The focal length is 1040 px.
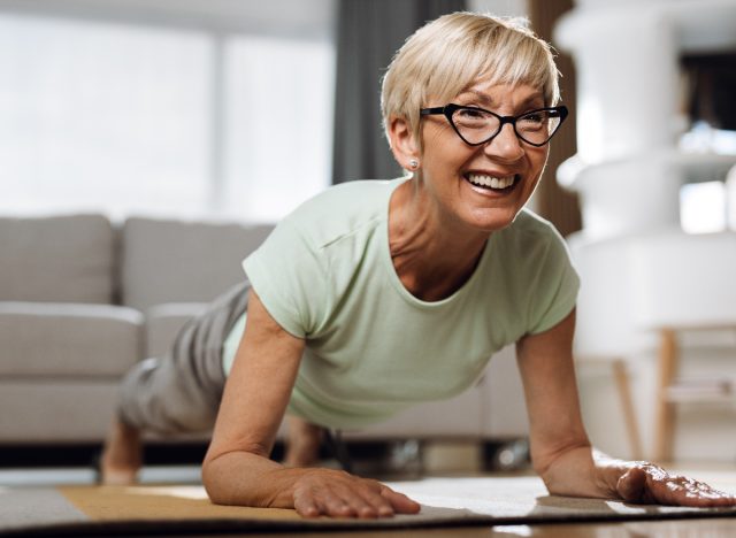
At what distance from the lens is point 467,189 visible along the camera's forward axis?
4.58 feet

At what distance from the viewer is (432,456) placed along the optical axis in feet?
13.3

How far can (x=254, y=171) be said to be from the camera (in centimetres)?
511

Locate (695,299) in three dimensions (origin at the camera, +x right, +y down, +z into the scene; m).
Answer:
(1.15, 0.11, 3.65)

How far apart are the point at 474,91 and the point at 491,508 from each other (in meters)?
0.56

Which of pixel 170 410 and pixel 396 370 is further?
pixel 170 410

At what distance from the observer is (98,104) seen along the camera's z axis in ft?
16.2

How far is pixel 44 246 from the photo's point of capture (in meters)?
3.85

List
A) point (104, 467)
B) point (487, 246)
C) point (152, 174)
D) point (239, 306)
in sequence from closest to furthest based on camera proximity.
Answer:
point (487, 246) → point (239, 306) → point (104, 467) → point (152, 174)

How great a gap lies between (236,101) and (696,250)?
8.01 feet

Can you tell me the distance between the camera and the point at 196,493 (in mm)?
1972

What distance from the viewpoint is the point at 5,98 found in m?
4.81

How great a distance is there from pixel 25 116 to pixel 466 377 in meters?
3.69

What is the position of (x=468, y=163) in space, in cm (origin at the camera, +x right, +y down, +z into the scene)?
(13, -14, 138)

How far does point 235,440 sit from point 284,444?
197cm

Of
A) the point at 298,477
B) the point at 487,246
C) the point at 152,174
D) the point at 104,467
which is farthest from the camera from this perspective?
the point at 152,174

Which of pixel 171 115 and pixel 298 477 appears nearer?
pixel 298 477

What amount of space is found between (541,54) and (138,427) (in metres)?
1.57

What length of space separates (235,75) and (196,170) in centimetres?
52

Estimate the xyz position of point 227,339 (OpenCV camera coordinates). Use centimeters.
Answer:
(-27, 14, 200)

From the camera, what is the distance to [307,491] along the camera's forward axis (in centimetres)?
124

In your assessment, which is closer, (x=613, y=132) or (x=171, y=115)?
(x=613, y=132)

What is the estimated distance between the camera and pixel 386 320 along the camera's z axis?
1.57 metres
